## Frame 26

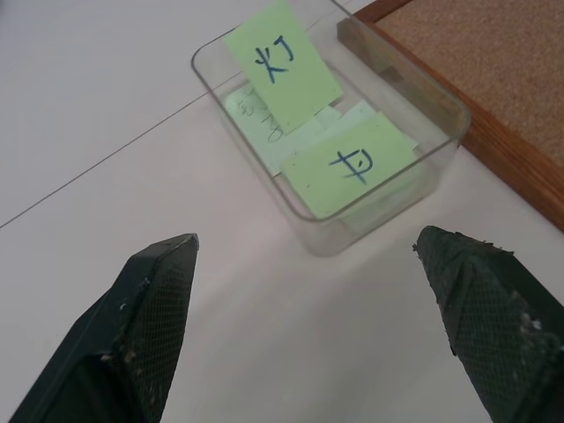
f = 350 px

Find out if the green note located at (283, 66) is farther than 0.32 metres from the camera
no
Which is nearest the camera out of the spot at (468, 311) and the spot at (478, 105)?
spot at (468, 311)
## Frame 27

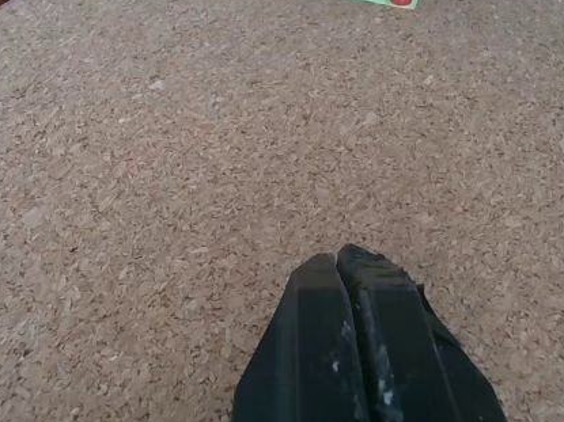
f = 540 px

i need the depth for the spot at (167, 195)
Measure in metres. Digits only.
0.12
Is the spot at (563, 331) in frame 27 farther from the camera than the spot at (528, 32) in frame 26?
no
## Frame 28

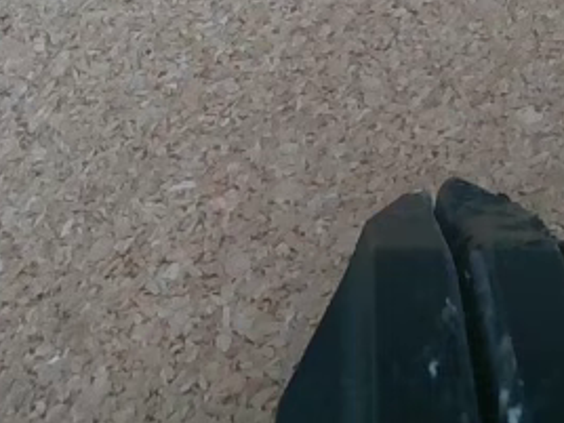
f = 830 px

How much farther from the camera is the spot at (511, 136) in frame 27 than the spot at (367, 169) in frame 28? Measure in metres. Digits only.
0.02
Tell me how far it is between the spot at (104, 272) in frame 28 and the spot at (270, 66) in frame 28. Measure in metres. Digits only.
0.04
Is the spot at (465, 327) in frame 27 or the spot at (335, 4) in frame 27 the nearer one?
spot at (465, 327) in frame 27
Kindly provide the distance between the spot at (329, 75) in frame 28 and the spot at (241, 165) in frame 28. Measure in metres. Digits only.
0.02
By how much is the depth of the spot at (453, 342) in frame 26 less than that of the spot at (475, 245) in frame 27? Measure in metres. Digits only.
0.03
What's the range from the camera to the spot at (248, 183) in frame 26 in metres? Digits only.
0.24
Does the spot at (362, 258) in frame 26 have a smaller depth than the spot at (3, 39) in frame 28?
no
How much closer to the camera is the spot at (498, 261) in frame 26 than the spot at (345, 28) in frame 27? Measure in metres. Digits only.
0.10
